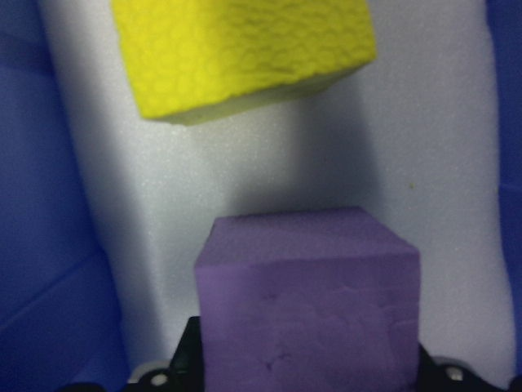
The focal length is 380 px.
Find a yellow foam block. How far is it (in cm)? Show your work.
Pixel: (205, 60)
Endpoints: (125, 62), (367, 62)
Size in the image = 367 − 125 = 242 px
Physical size ≈ 5.5 cm
Depth = focal length × physical size / size in the image = 380 × 5.5 / 242 = 8.6 cm
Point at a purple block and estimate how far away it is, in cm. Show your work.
Pixel: (308, 294)
Endpoints: (200, 300), (418, 300)
Size in the image = 418 − 200 = 218 px
Physical size ≈ 6.0 cm
Depth = focal length × physical size / size in the image = 380 × 6.0 / 218 = 10.5 cm
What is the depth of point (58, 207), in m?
0.13
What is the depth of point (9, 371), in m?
0.10
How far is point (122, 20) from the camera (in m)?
0.08
